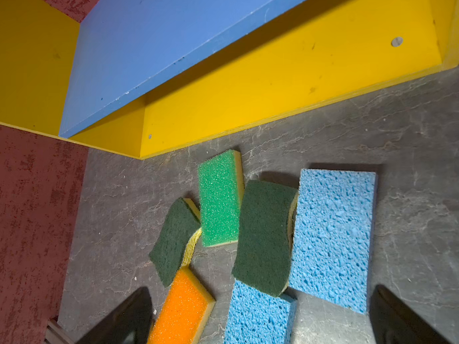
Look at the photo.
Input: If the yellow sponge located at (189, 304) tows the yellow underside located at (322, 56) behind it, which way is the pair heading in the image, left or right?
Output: Left.
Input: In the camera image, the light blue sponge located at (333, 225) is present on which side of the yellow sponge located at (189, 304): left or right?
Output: Right.
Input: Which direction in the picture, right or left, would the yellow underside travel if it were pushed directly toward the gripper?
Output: Left.
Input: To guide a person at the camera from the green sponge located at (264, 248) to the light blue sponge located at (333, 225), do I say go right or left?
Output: Right.
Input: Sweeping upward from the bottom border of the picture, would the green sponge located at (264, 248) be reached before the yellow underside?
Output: Yes.
